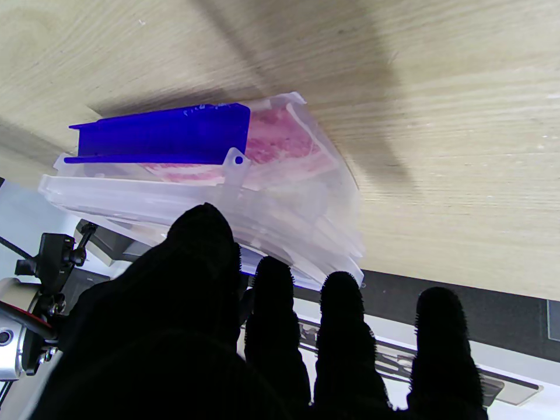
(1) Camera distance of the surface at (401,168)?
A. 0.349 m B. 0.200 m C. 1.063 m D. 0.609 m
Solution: B. 0.200 m
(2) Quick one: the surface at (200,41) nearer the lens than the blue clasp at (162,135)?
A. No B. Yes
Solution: B. Yes
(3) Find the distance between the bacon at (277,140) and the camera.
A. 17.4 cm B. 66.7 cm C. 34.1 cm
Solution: A. 17.4 cm
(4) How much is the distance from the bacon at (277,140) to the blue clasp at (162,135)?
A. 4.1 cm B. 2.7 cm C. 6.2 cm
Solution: C. 6.2 cm
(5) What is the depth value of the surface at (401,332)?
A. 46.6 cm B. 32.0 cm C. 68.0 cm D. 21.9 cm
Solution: A. 46.6 cm
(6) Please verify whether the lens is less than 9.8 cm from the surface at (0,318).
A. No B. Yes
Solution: A. No
